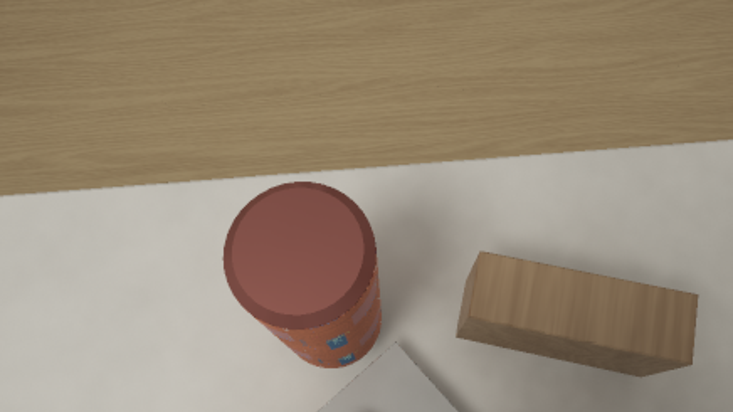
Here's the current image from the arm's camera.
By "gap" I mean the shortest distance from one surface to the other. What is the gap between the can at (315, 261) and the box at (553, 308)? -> About 40 mm.
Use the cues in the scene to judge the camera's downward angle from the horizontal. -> About 69°.
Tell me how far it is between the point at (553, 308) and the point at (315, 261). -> About 122 mm.
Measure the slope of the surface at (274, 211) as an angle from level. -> About 0°.
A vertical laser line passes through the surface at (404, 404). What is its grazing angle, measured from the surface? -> About 90°.
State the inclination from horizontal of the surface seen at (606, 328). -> About 0°.
